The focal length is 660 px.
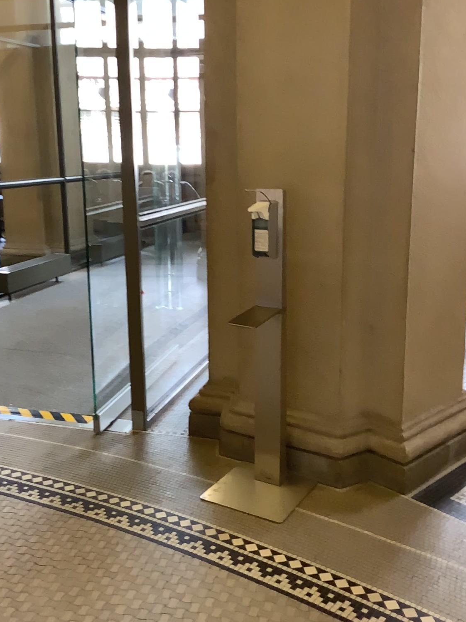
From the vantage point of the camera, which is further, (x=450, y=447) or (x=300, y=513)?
(x=450, y=447)

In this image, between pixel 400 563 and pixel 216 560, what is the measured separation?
681 mm

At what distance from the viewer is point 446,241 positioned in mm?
3116

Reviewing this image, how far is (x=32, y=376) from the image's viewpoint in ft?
14.5

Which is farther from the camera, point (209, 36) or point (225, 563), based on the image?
point (209, 36)

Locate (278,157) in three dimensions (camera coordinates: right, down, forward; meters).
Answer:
(0.20, -0.69, 2.95)

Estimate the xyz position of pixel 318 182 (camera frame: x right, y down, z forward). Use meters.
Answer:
(0.37, -0.56, 2.87)

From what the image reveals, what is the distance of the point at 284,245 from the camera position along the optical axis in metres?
2.89

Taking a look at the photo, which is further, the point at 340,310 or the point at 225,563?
the point at 340,310

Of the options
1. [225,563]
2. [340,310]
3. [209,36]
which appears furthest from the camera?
[209,36]

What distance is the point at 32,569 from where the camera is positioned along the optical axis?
2469 millimetres

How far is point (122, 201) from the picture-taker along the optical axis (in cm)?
340

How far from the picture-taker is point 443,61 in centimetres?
282

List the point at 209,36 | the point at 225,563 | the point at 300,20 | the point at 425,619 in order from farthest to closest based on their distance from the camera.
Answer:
the point at 209,36 → the point at 300,20 → the point at 225,563 → the point at 425,619

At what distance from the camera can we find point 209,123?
335 cm

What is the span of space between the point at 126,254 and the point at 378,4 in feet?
5.43

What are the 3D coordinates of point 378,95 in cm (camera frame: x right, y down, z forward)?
(62, -92, 281)

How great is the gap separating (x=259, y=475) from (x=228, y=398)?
51 cm

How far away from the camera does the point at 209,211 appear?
350 centimetres

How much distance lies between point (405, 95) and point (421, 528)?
1.77m

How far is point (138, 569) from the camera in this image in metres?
2.47

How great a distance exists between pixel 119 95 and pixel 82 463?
6.02ft

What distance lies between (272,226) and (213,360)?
1082 mm
